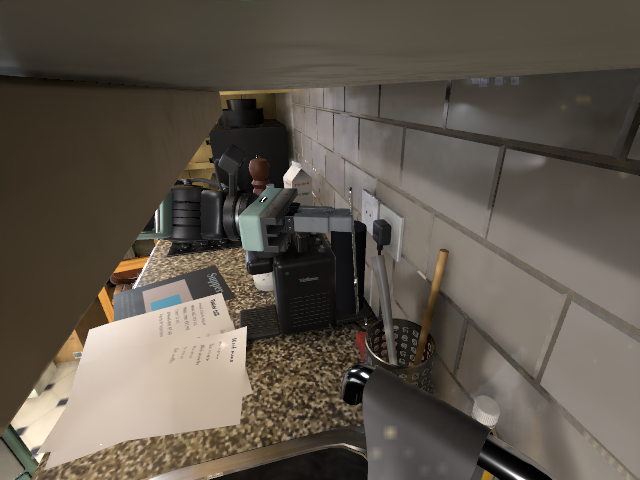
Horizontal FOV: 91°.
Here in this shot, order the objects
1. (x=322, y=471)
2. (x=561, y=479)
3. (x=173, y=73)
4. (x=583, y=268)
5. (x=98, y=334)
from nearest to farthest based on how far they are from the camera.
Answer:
1. (x=173, y=73)
2. (x=583, y=268)
3. (x=561, y=479)
4. (x=322, y=471)
5. (x=98, y=334)

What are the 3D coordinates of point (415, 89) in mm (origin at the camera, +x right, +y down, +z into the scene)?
(132, -209, 433)

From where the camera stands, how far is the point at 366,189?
0.660 meters

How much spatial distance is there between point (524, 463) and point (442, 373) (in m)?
0.277

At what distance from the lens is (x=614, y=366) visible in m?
0.228

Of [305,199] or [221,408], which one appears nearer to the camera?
[221,408]

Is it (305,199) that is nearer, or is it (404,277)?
(404,277)

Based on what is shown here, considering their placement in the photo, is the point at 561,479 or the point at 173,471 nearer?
the point at 561,479

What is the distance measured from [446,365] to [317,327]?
28.6cm

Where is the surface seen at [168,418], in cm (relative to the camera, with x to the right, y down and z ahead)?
(-24.6, 29.0, 50.7)

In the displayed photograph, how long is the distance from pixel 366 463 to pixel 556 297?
34.9 cm

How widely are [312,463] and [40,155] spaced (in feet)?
1.764

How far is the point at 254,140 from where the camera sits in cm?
155.0

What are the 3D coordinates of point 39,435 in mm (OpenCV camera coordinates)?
(-1287, 897, 1434)

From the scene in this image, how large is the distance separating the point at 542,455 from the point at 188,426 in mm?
472

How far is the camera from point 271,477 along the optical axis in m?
0.460

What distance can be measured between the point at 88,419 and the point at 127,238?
0.593 m

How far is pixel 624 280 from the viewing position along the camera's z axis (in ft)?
0.703

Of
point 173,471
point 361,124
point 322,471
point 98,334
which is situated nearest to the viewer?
point 173,471

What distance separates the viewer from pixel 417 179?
1.508 feet

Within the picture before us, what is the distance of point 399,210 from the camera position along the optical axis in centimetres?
52.9

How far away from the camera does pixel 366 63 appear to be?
0.258 ft

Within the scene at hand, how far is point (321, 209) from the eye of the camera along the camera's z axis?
0.415 m
